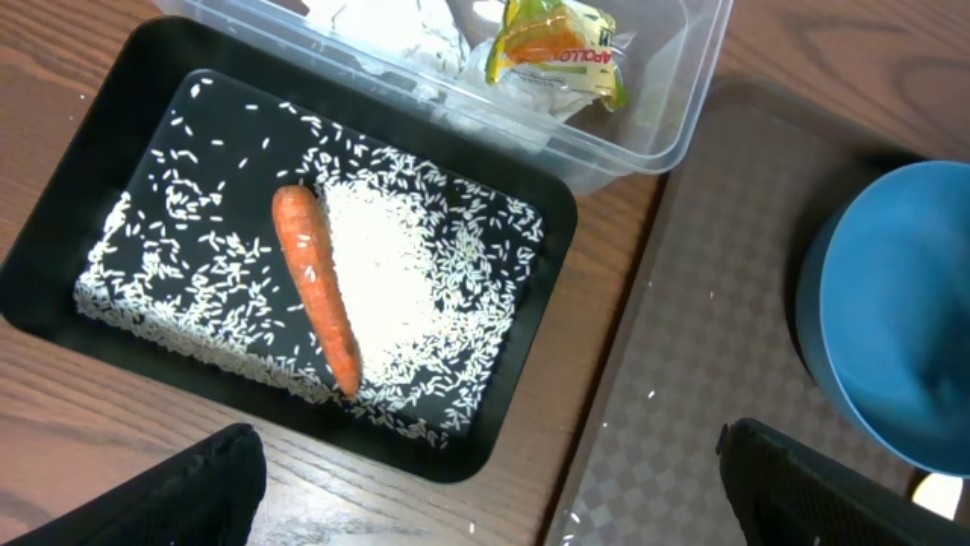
Based on the wrist camera, what up or down move of the end effector aligns it with the black tray @ 173,46?
A) down by 7 cm B) up by 7 cm
B
Which way to the pale blue bowl @ 884,281 from the tool tip, left or right?
A) left B) right
B
Looking at this frame, how far are the fingertips from the carrot @ 297,213?
A) 42 cm B) 23 cm C) 78 cm
B
how far is the black tray @ 173,46 off the gripper centerline, left or right?
A) left by 19 cm B) right by 19 cm
A
Robot, how far forward along the gripper's axis is the black tray @ 173,46 from your fingertips?
A) 5 cm B) 11 cm C) 25 cm D) 2 cm
C
if the hand moves 51 cm straight ahead, does it still fall short of the pale blue bowl @ 884,281
A) No B) Yes
A
